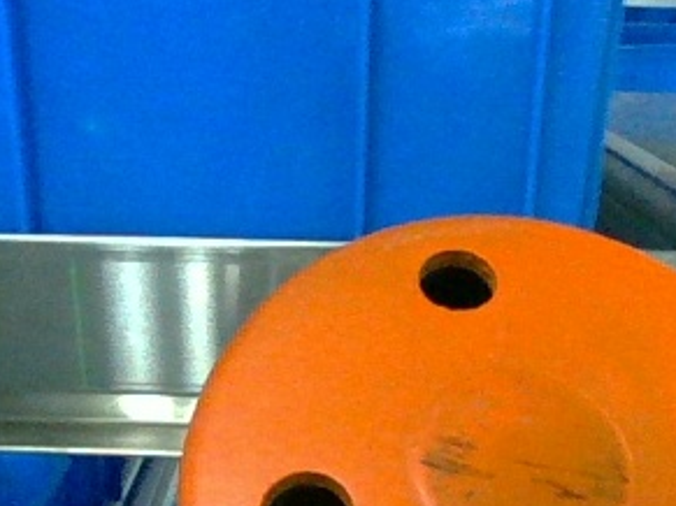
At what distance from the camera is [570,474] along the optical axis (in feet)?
0.202

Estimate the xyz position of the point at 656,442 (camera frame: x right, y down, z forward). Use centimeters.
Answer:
(2.2, 1.3, 6.3)

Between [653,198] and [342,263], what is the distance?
501 millimetres

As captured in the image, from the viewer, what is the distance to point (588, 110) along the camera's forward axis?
366 millimetres

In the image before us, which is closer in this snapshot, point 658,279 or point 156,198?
point 658,279

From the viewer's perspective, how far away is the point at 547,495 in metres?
0.061

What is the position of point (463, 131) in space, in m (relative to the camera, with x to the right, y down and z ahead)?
(0.047, -0.045, 0.366)

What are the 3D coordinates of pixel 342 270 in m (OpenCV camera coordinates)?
(0.000, 0.001, 0.071)

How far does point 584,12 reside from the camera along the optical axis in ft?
1.165

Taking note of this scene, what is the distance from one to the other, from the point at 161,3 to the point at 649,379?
31.8 cm

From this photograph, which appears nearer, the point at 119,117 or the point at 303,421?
the point at 303,421

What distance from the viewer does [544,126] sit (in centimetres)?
36.6

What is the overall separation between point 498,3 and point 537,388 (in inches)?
12.14

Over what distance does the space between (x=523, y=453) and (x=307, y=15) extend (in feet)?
1.016

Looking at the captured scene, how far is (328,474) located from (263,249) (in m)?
0.303

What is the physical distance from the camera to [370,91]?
0.363 metres

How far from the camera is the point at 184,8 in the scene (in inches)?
13.98

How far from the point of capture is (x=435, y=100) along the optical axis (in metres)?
0.363

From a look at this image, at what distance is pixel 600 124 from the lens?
0.369 metres
